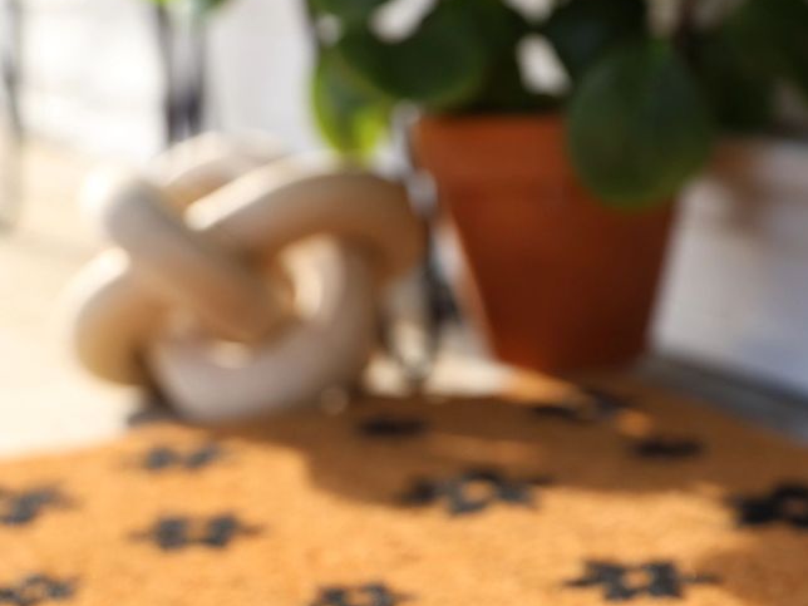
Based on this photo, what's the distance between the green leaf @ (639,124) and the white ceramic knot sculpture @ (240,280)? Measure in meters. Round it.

0.2 m

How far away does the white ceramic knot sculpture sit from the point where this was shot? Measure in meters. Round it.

Roughly 1.4 m from the viewpoint.

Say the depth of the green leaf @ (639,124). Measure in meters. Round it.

1.4 m from the camera.

